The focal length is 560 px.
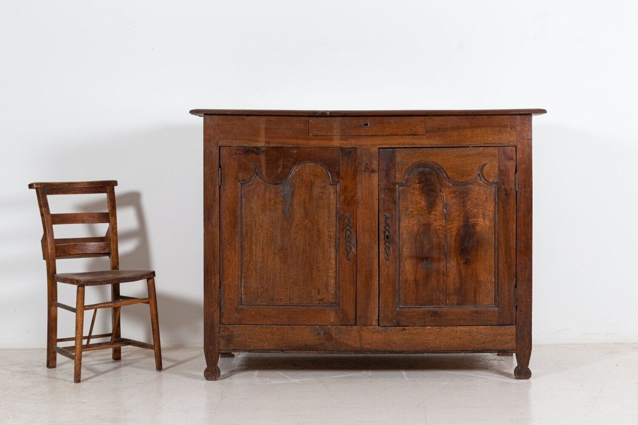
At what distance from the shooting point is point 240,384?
103 inches

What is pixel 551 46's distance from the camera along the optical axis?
330cm

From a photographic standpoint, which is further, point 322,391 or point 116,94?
point 116,94

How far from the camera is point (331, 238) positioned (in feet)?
8.70

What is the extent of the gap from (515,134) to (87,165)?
2420mm

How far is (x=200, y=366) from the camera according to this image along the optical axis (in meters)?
2.93

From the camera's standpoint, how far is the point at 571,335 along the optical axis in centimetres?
333

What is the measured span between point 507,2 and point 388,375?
2.27 meters

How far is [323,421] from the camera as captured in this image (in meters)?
2.17

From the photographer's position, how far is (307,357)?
10.3ft

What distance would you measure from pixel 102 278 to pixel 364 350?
1.31 meters

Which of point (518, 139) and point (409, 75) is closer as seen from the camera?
point (518, 139)

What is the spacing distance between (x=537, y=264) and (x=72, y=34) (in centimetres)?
310

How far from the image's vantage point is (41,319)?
334 cm

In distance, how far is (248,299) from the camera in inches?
105

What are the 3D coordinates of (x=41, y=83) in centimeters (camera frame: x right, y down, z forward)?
(-165, -77, 330)

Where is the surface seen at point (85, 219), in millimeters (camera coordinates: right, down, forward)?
(-1265, 40, 3010)

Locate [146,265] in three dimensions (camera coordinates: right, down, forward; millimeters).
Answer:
(-1037, 322, 3348)

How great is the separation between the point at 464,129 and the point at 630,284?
161cm

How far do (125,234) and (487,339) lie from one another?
2.14 meters

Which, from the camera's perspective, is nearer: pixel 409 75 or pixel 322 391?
pixel 322 391
